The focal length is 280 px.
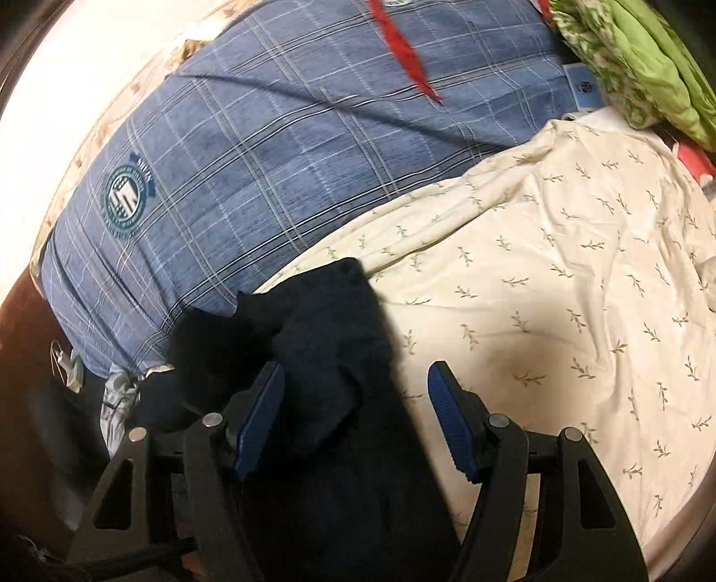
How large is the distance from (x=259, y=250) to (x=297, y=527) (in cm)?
37.7

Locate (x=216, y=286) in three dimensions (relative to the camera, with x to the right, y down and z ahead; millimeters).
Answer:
(-238, -14, 434)

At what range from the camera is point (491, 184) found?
1.008ft

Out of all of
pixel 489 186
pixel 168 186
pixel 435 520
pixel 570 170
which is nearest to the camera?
pixel 435 520

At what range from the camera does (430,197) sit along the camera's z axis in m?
0.357

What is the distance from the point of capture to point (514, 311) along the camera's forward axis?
0.216m

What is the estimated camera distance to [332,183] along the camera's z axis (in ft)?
1.228

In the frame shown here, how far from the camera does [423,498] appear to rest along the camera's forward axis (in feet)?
0.518

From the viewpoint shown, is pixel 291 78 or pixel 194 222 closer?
pixel 291 78

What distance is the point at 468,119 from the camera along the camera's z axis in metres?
0.331

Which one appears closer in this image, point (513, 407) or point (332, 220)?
point (513, 407)

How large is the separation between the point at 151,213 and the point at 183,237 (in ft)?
0.279

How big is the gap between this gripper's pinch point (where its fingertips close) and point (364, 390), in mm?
105

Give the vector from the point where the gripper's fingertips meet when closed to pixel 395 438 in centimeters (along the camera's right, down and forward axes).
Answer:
(3.2, 7.9, 6.9)

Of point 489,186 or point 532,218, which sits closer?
point 532,218

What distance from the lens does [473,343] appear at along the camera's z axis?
0.723 feet

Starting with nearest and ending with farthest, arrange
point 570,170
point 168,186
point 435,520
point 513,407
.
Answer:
1. point 435,520
2. point 513,407
3. point 570,170
4. point 168,186

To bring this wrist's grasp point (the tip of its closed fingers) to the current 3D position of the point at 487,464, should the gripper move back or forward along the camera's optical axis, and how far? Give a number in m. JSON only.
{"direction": "back", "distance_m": 0.067}

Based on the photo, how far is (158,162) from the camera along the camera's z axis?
1.123ft

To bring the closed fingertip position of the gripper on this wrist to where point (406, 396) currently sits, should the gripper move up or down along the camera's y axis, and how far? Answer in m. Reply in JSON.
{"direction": "down", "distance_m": 0.052}

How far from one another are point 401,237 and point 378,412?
0.703 ft

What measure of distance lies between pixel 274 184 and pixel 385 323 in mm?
265

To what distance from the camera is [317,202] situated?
0.386 metres

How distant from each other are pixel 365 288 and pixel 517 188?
0.757ft

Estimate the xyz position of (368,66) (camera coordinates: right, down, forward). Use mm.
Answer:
(21, -341, 305)

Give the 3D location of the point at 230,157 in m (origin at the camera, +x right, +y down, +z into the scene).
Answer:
(-0.192, -0.212, 0.356)

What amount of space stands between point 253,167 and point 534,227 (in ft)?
1.275
